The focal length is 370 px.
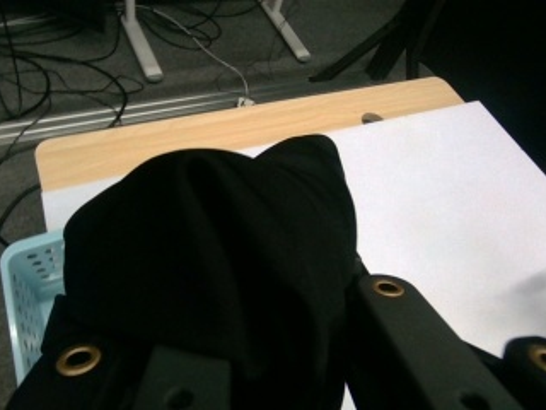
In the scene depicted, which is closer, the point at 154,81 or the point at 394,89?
the point at 394,89

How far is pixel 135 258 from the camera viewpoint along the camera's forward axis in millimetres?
71

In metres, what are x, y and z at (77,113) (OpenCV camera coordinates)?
(-0.709, -0.332, 1.282)

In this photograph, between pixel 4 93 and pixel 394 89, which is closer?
pixel 394 89

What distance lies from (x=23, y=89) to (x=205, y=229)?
1.558 m

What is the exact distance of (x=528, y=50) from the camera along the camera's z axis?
4.280ft

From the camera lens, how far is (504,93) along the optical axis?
1423 millimetres

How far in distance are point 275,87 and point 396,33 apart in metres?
0.564

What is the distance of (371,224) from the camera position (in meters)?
0.547

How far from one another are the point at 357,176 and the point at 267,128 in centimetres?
16.2

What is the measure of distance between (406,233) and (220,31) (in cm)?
152.3

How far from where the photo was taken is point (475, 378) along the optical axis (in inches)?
2.22

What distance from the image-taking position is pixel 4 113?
3.936 ft

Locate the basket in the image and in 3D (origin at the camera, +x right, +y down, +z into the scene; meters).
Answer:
(24, 291), at (-0.234, 0.081, 0.328)

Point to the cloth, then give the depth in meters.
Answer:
(220, 257), 0.069 meters

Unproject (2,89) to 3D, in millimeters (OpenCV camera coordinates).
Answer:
(-974, -416, 1245)

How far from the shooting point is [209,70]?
1572mm

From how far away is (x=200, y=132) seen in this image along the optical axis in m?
0.565
